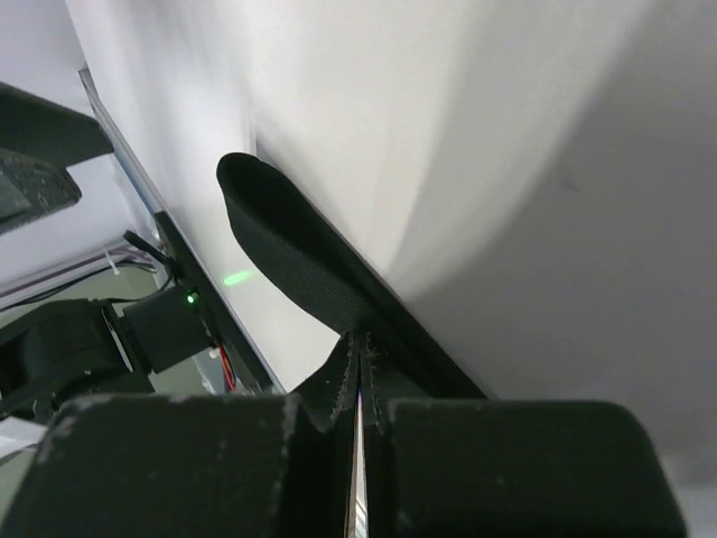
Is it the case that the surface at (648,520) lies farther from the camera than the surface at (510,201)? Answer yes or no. No
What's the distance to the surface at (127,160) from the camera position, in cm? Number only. 44.6
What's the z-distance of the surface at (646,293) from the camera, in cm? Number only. 7.6
